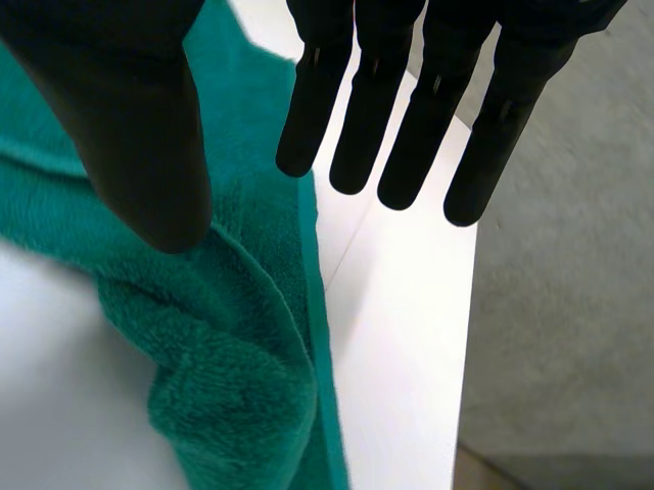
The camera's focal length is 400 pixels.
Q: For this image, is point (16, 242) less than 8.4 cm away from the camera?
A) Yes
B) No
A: B
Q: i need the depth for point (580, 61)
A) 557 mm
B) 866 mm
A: A
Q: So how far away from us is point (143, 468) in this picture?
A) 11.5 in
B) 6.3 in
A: B
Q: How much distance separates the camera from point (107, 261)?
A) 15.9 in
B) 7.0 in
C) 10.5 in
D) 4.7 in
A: B
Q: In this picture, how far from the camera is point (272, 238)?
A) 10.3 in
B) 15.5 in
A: A
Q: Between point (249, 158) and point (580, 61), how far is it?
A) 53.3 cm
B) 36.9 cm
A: A
